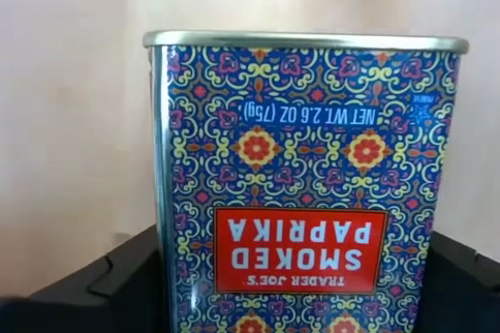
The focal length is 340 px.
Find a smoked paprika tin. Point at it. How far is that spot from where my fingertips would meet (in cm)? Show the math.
Where the fingertips would meet: at (278, 226), depth: about 11.0 cm
Smoked paprika tin: at (305, 185), depth: about 6.8 cm
Ahead = object depth - fingertip depth = 6.8 - 11.0 = -4.2 cm
Right of the fingertips: about 0.2 cm
Down from the fingertips: about -1.5 cm
Total distance = sqrt(ahead^2 + right^2 + down^2) = sqrt((-4.2)^2 + 0.2^2 + (-1.5)^2) = 4.5 cm
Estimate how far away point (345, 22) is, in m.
0.11
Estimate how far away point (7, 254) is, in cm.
12.1
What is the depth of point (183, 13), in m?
0.10
